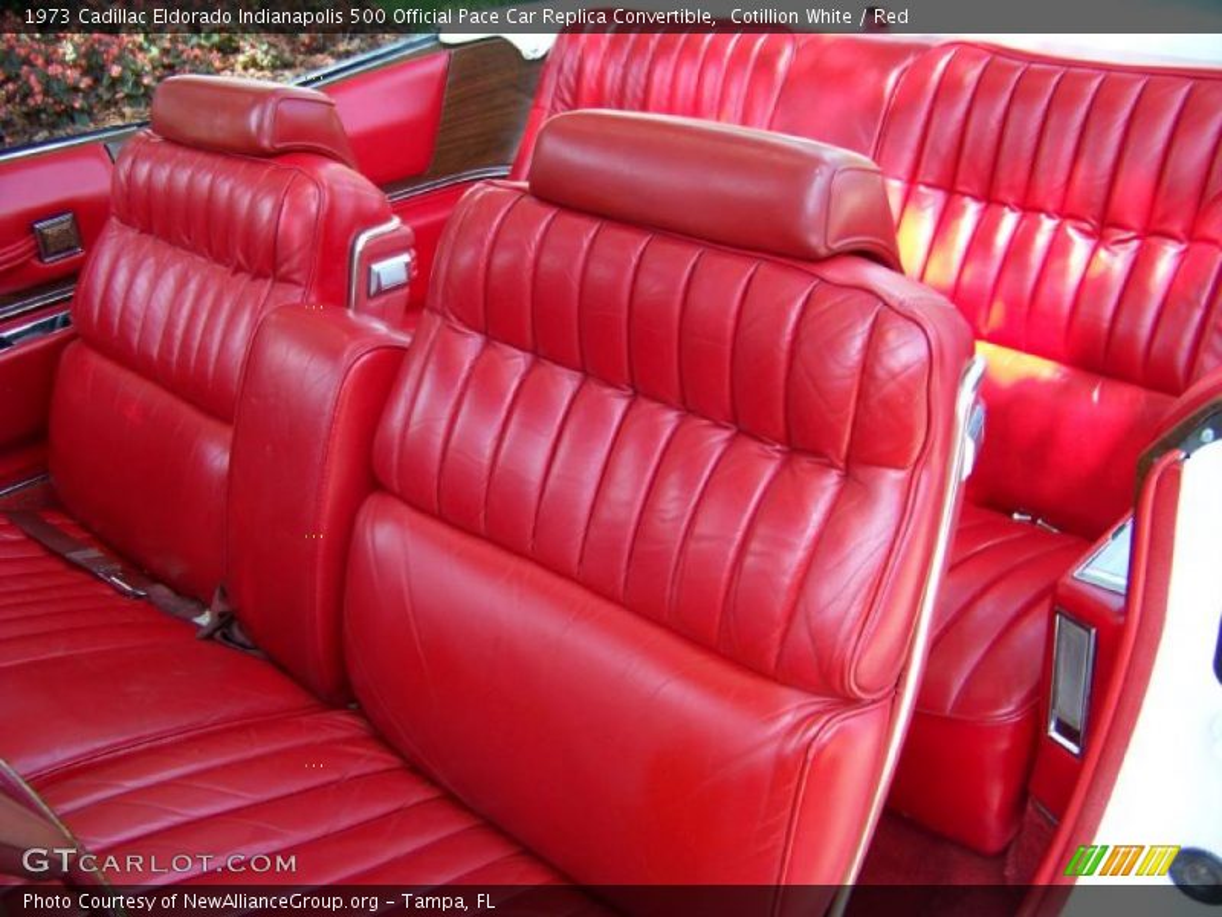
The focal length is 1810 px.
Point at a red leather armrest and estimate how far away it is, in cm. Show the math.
Pixel: (304, 479)
Opposite edges: (283, 665), (323, 311)
Size in pixels = √((323 − 283)² + (665 − 311)²) = 356 px
Physical size ≈ 38.0 cm
Distance from the camera = focal length × physical size / size in pixels = 1810 × 38.0 / 356 = 193.2 cm
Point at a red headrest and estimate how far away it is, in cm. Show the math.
Pixel: (718, 184)
Opposite edges: (535, 150), (892, 220)
Size in pixels = √((892 − 535)² + (220 − 150)²) = 364 px
Physical size ≈ 32.4 cm
Distance from the camera = focal length × physical size / size in pixels = 1810 × 32.4 / 364 = 161.1 cm
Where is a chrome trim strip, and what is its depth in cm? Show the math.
Pixel: (924, 622)
Opposite edges: (842, 911), (979, 356)
Size in pixels = √((979 − 842)² + (911 − 356)²) = 572 px
Physical size ≈ 48.9 cm
Distance from the camera = focal length × physical size / size in pixels = 1810 × 48.9 / 572 = 154.7 cm
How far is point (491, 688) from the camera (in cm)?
172.6
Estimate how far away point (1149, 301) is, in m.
2.16
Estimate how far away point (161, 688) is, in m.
1.97
